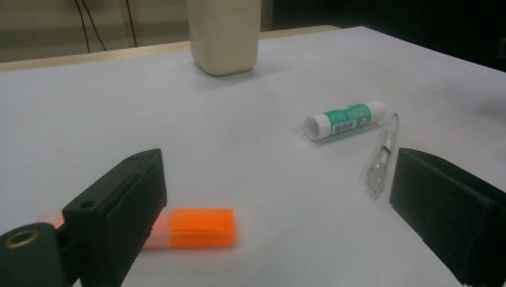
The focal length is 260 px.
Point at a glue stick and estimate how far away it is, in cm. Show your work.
Position in the image: (335, 122)
Edge pixels: (342, 109), (348, 131)
Span in the image = sqrt((348 - 342)^2 + (131 - 109)^2) = 23 px
True span: about 2.4 cm
Depth = focal length * true span / span in the image = 260 * 2.4 / 23 = 27.1 cm
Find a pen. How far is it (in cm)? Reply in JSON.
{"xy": [376, 172], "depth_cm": 22.8}
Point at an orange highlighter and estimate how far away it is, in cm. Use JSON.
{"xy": [186, 227], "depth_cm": 16.7}
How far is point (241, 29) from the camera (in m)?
0.34
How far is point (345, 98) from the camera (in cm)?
34.7
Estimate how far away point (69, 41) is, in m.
1.20
